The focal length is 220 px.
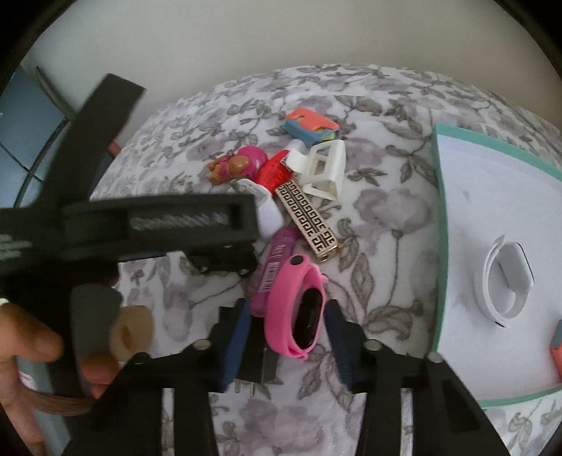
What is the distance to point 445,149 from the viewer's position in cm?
16.0

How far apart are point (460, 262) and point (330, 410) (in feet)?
0.470

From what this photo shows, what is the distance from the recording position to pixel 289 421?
0.120 meters

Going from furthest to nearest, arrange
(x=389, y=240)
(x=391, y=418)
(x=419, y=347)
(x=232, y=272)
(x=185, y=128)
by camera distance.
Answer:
(x=185, y=128) → (x=232, y=272) → (x=389, y=240) → (x=419, y=347) → (x=391, y=418)

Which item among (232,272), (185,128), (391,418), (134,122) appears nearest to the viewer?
(391,418)

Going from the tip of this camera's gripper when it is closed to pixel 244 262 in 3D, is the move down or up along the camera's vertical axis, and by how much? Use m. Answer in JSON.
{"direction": "up", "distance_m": 0.025}

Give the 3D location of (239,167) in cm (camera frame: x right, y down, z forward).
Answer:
(-4.4, -7.7, 19.5)

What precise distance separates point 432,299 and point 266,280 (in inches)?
4.66

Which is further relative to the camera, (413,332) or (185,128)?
(185,128)

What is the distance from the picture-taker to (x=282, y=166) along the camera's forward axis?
0.644ft

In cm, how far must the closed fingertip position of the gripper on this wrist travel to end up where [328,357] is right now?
5.0

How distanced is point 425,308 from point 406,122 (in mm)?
206

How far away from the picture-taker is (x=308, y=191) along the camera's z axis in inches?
7.29

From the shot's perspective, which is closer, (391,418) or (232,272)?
(391,418)

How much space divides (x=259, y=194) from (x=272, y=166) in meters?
0.049

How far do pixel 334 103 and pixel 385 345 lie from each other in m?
0.278

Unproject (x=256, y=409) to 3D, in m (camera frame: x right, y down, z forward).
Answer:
(-0.022, 0.125, 0.131)

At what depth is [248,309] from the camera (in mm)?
115

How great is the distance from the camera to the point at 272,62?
1.227ft

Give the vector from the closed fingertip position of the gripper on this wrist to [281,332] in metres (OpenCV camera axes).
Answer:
(-0.003, 0.010, -0.017)

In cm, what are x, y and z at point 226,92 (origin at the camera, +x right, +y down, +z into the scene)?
(-13.8, -36.2, 39.6)

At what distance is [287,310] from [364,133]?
0.666 feet

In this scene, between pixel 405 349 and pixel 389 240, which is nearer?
pixel 405 349

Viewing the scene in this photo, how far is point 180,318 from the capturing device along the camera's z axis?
7.32 inches

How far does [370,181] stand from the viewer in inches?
7.06

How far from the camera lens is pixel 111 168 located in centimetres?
51.0

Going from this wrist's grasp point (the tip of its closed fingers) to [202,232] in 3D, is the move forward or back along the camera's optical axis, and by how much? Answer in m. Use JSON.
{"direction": "back", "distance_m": 0.046}
